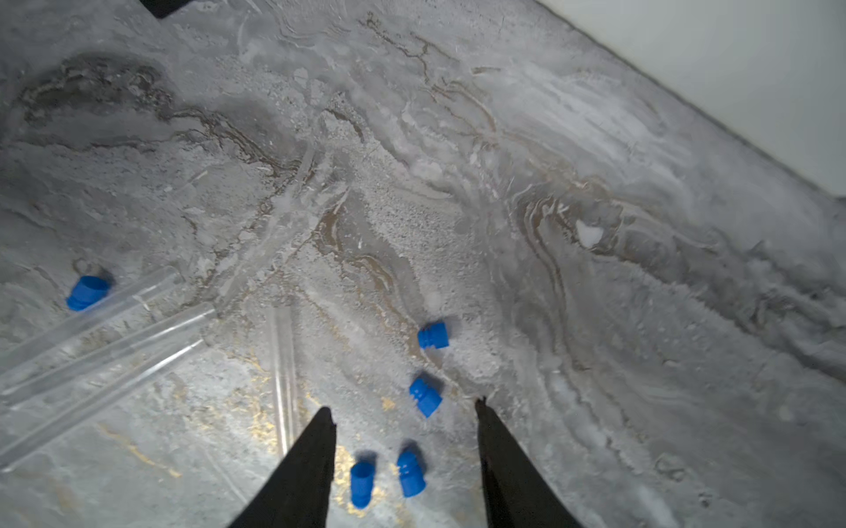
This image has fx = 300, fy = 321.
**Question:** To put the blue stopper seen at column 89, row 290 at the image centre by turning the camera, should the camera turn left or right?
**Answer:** left

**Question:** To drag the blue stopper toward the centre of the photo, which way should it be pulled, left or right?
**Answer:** right

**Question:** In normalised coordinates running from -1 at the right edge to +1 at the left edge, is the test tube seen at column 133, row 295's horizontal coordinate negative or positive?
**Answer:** positive

